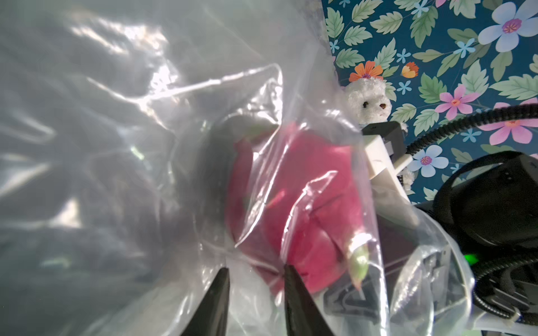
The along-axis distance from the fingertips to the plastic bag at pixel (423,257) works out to 2.0 cm.
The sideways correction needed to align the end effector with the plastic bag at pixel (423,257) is 10.3 cm to the right.
